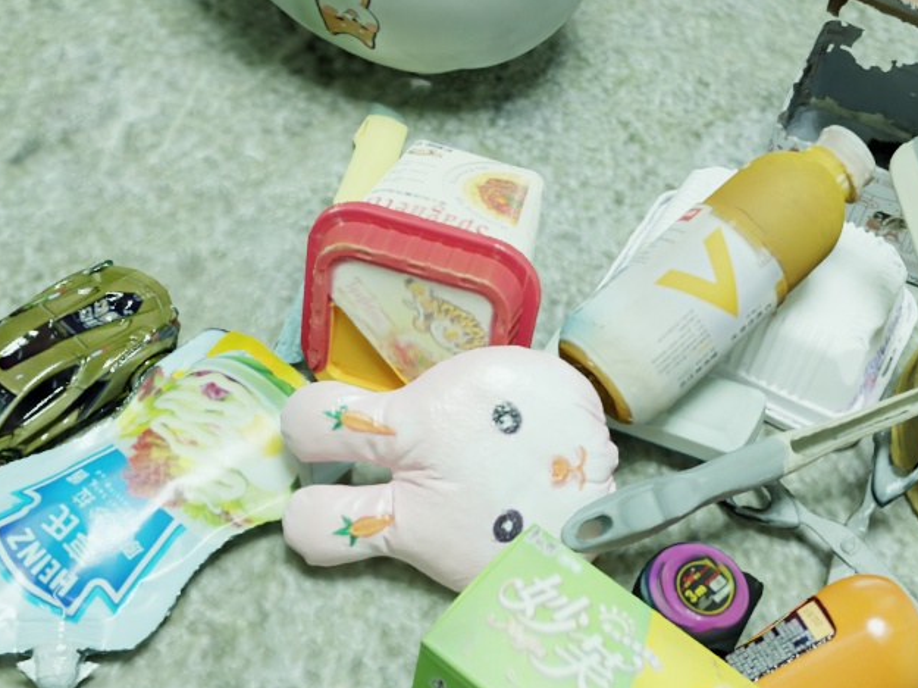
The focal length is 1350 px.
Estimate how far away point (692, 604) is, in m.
0.627
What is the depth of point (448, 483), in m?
0.611
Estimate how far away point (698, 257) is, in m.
0.652
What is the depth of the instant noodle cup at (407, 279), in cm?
70.2
